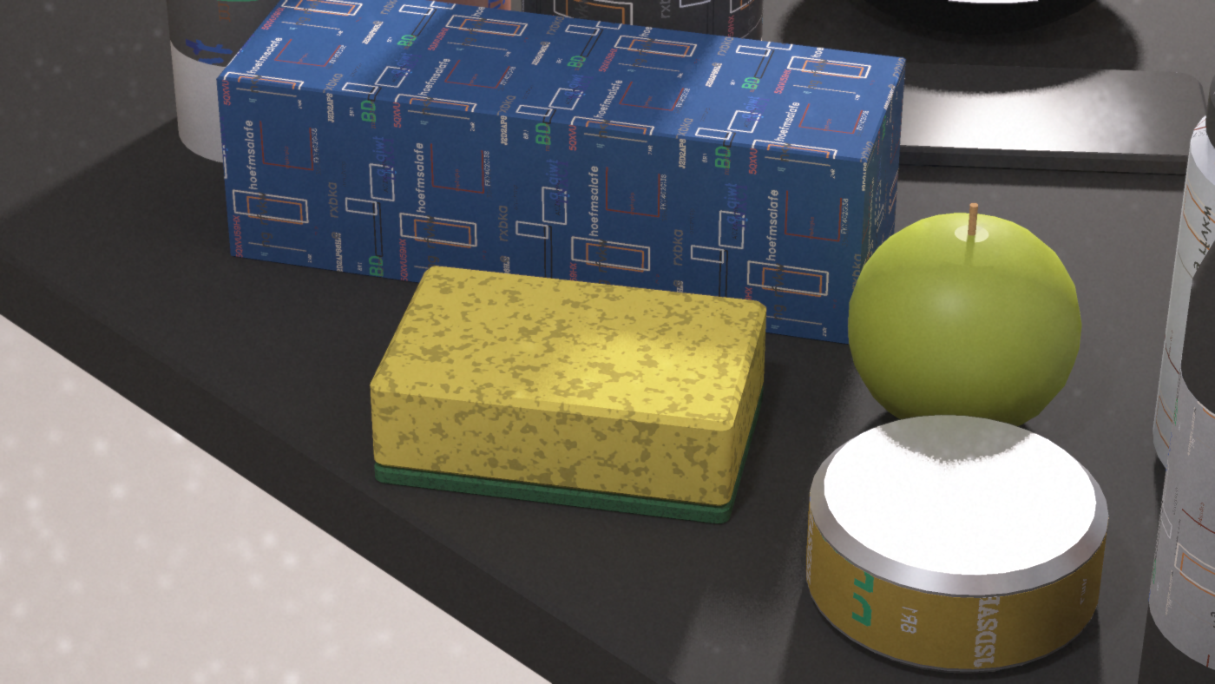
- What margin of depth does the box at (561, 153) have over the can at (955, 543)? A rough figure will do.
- Around 137 mm deeper.
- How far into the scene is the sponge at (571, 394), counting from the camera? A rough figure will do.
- 844 mm from the camera.
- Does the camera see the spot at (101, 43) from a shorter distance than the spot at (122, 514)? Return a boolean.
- true
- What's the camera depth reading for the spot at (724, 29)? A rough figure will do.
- Roughly 999 mm.
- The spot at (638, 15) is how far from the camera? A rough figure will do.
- The depth is 984 mm.
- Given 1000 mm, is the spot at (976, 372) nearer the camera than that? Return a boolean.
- true
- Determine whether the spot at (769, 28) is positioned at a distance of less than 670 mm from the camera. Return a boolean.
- false
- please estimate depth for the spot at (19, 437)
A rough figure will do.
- I'd estimate 2256 mm.
